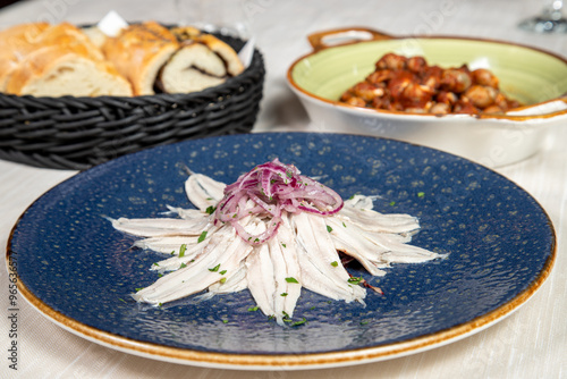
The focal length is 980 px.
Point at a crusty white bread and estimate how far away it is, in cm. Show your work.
Location: (66, 75)
Opposite edges: (14, 73), (127, 81)
Size in the image = √((127 − 14)² + (81 − 73)²) = 113 px
Actual size ≈ 8.1 cm
Depth = focal length × actual size / size in the image = 980 × 8.1 / 113 = 70.2 cm
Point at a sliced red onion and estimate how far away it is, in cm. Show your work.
Location: (273, 199)
Opposite edges: (217, 207), (333, 191)
Size in the image = √((333 − 217)² + (207 − 191)²) = 117 px
Actual size ≈ 6.3 cm
Depth = focal length × actual size / size in the image = 980 × 6.3 / 117 = 52.8 cm
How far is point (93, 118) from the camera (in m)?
0.629
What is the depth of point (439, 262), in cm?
50.6
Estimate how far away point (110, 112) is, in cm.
63.2
